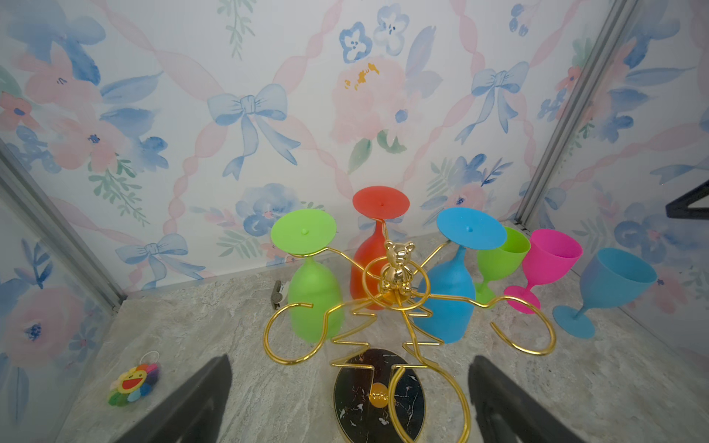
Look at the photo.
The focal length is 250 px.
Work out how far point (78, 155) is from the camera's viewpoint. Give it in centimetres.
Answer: 44.1 cm.
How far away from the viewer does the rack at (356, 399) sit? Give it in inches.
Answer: 16.3 in.
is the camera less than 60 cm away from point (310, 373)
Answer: Yes.
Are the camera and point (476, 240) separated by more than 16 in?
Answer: No.
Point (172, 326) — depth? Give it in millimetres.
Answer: 535 mm.
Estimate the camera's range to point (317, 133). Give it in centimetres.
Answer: 53.7 cm.
